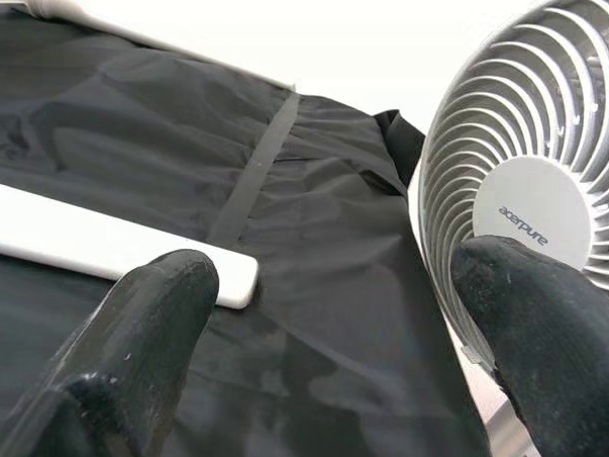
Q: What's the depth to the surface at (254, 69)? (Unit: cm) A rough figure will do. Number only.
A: 62
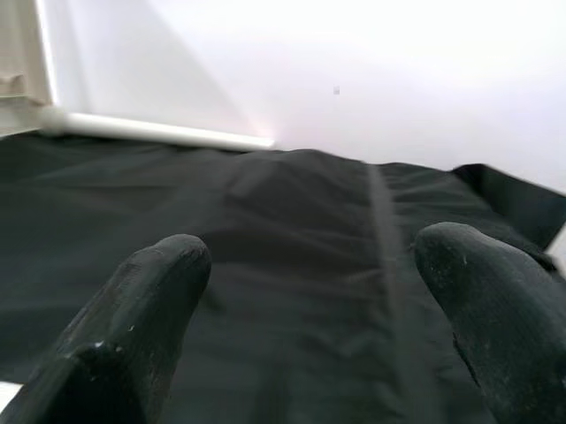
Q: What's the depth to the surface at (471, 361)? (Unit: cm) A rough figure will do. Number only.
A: 8
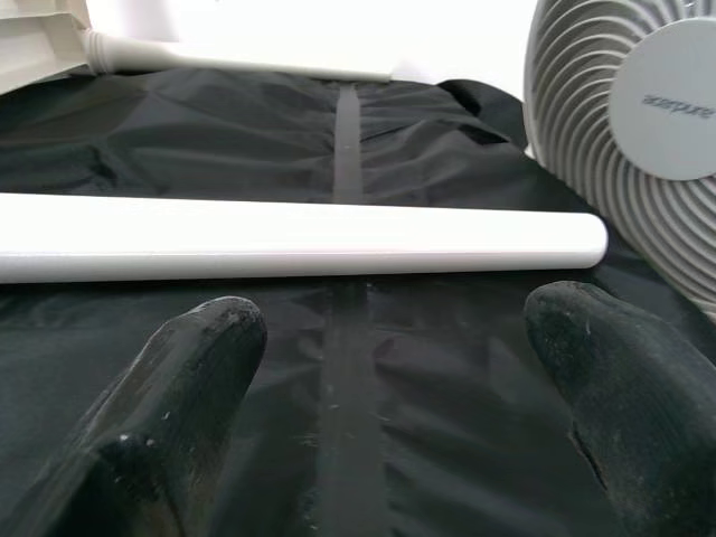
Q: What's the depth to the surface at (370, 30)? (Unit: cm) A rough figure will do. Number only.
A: 60
